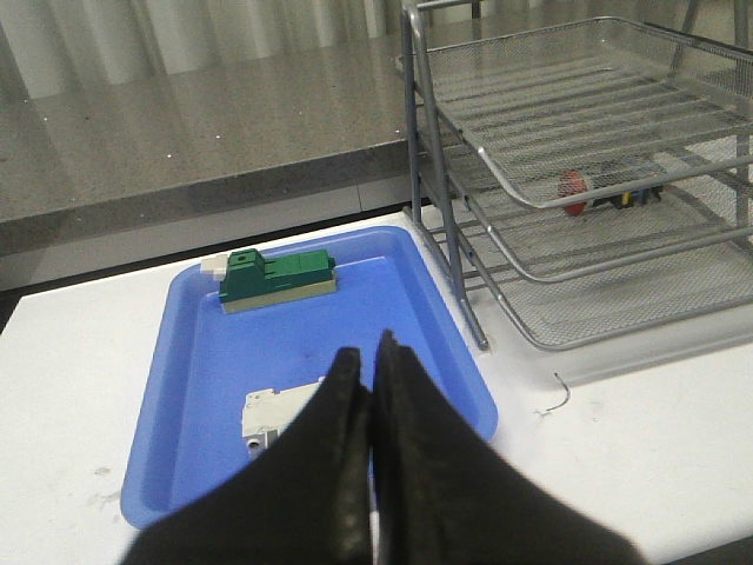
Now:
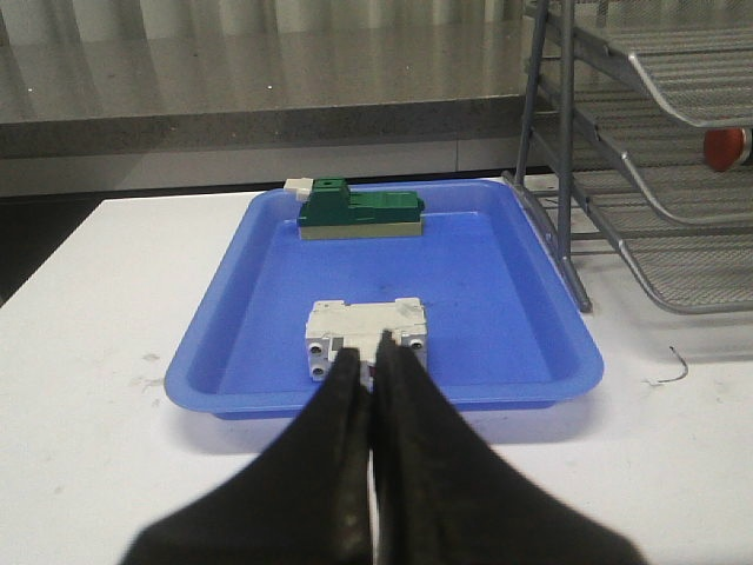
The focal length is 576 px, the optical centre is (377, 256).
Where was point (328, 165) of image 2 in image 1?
[240, 225]
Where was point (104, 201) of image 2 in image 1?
[22, 299]
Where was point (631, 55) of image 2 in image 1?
[480, 149]
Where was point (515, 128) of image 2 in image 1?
[407, 168]
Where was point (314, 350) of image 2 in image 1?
[253, 445]
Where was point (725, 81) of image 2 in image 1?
[564, 145]
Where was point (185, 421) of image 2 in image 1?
hidden
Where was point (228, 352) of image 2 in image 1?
[174, 454]
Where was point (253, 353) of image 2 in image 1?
[198, 449]
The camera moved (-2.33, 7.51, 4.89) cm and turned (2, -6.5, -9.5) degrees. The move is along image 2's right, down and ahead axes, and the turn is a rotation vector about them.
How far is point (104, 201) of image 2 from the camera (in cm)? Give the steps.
In image 1: (22, 299)
Lens distortion: small
Corrected for the turn = (22, 299) rotated by (-2, 6.5, 9.5) degrees = (102, 265)
Disparity in y = 265 - 201 = 64 px
Pixels from centre = 265 - 256 = 9 px
Depth = (focal length * move down - pixels from centre * move ahead) / disparity = (576 * 7.51 - 9 * 4.89) / 64 = (4325.76 - 44.01) / 64 = 4281.75 / 64 = 66.9 cm
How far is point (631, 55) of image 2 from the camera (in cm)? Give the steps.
In image 1: (480, 149)
Lens distortion: small
Corrected for the turn = (480, 149) rotated by (-2, 6.5, 9.5) degrees = (563, 191)
Disparity in y = 191 - 55 = 136 px
Pixels from centre = 191 - 256 = -65 px
Depth = (focal length * move down - pixels from centre * move ahead) / disparity = (576 * 7.51 - (-65) * 4.89) / 136 = (4325.76 - (-317.85)) / 136 = 4643.61 / 136 = 34.1 cm
